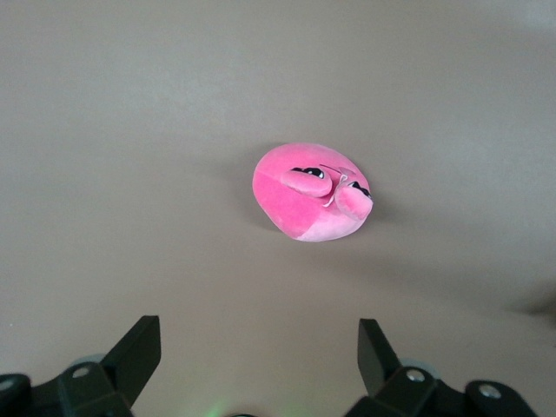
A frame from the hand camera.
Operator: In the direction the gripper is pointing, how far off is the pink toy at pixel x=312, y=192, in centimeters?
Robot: 24.6 centimeters
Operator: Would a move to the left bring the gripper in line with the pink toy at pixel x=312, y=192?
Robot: no
